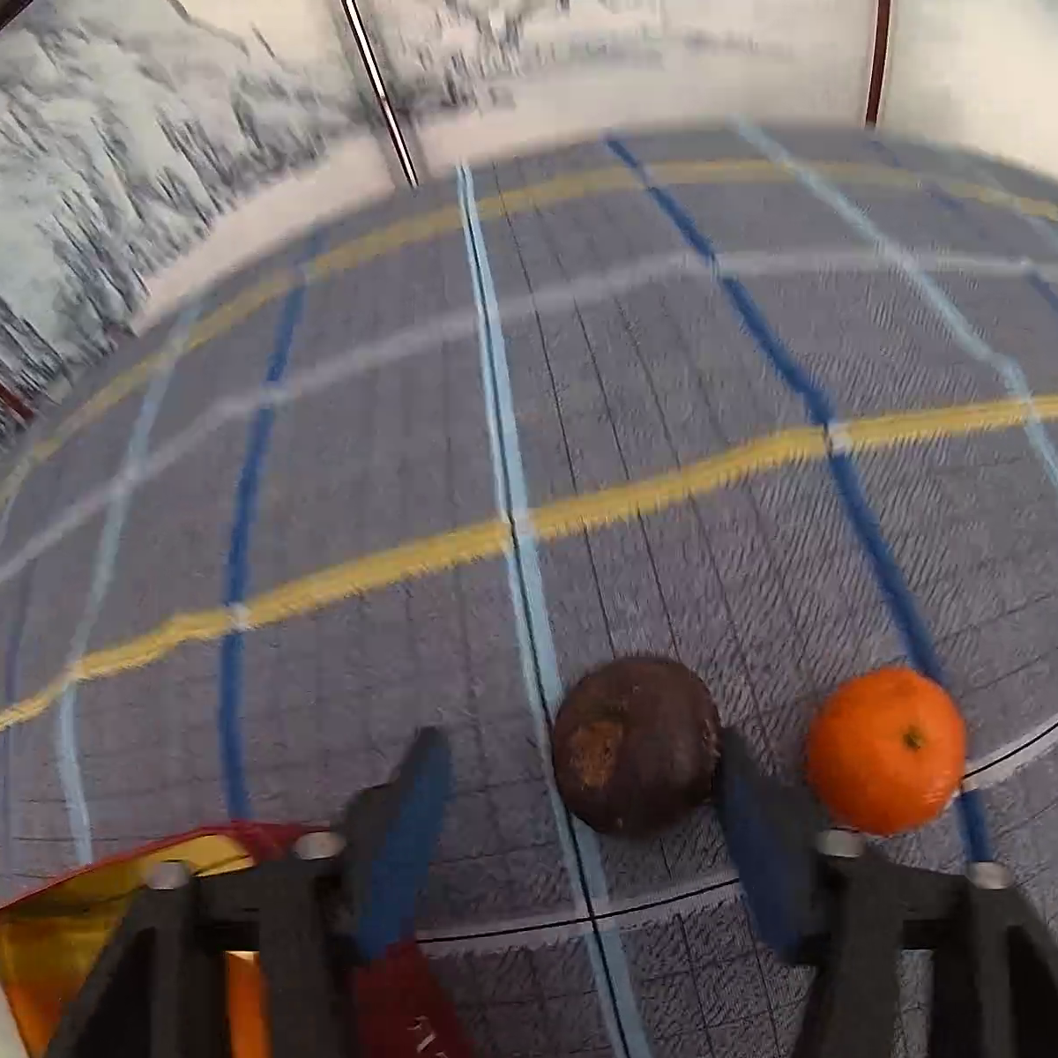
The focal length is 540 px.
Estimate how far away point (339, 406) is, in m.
0.19
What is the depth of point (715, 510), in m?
0.15
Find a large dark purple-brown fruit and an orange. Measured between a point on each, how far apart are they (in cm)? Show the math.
Large dark purple-brown fruit: at (639, 726), depth ≈ 9.7 cm
Orange: at (884, 765), depth ≈ 9.7 cm
Offset in the image plane ≈ 5.4 cm
Depth offset = 9.7 - 9.7 = 0.0 cm
Distance = √(offset in the image plane² + depth offset²) = √(5.4² + 0.0²) = 5.4 cm
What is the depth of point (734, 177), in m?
0.24
